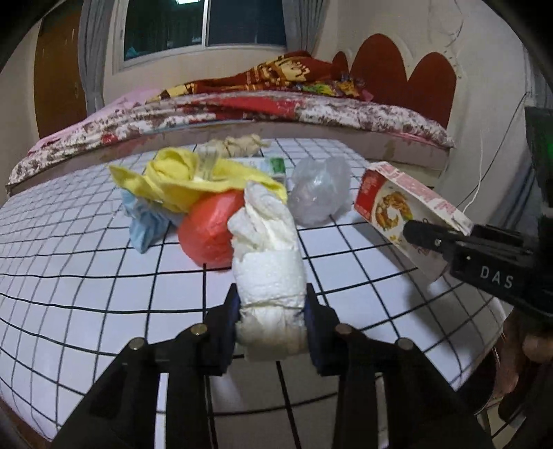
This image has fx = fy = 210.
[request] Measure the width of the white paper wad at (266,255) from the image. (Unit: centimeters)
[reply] 3.7
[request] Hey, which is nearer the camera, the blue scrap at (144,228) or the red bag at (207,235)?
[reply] red bag
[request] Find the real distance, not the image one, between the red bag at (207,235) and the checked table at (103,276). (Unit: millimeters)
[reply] 123
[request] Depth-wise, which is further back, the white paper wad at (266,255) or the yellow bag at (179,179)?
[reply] yellow bag
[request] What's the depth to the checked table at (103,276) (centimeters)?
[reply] 15.6
